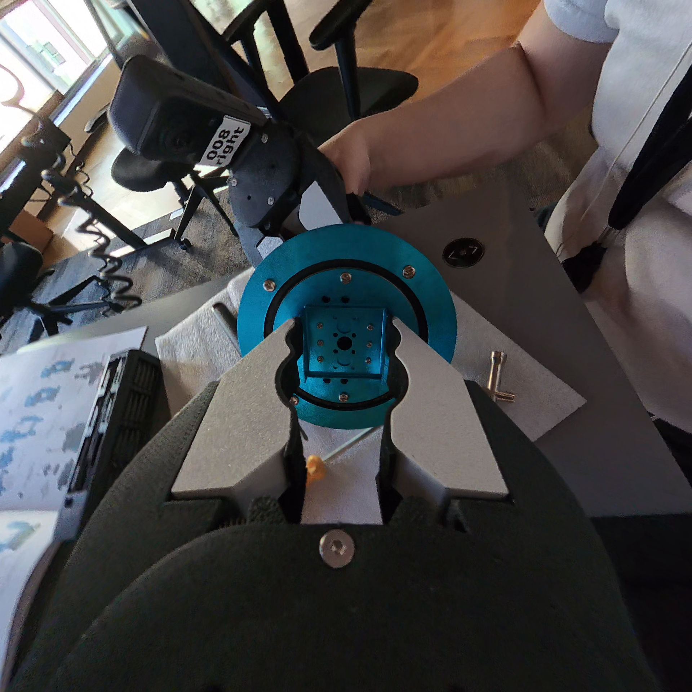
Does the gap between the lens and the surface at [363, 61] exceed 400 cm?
Nope
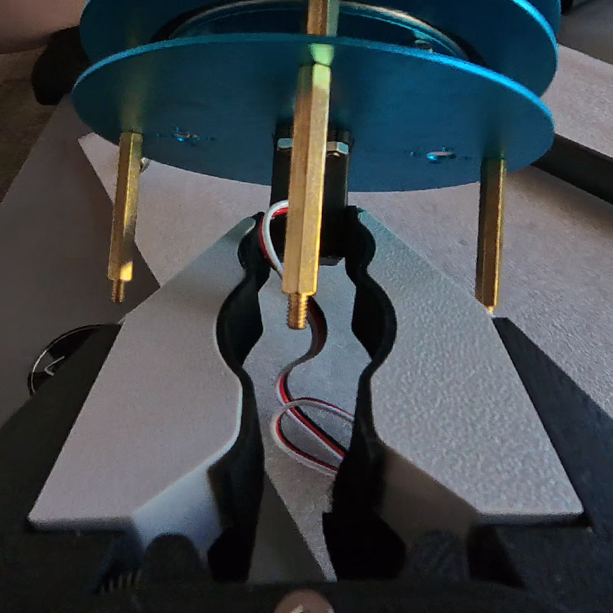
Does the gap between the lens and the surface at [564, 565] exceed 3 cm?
Yep
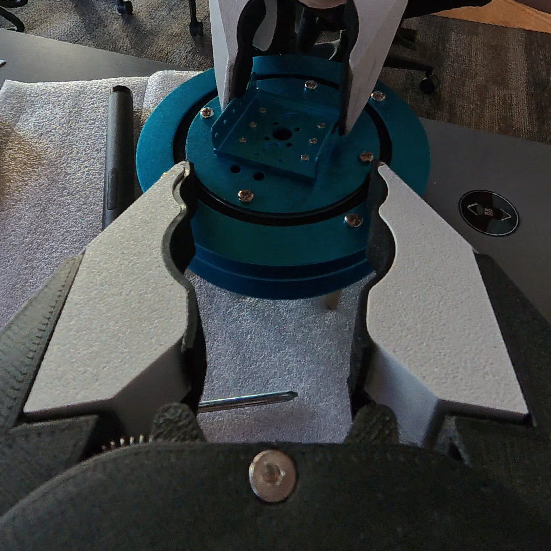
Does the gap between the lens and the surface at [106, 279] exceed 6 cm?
Yep
